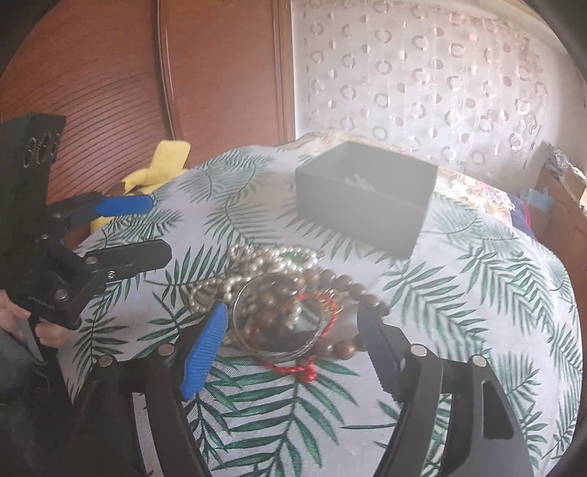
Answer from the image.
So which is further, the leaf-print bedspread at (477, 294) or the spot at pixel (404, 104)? spot at pixel (404, 104)
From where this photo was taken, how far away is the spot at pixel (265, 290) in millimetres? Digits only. 154
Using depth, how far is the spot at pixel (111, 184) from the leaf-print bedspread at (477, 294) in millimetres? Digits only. 1000
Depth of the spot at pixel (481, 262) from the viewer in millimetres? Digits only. 180
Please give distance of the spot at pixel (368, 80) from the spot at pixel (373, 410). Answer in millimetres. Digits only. 2164
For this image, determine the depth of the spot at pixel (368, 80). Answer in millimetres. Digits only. 1492
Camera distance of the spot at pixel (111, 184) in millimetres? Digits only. 614
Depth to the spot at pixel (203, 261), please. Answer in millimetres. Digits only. 203
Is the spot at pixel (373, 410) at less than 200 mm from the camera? Yes
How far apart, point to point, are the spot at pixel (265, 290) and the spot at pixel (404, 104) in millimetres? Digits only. 2043
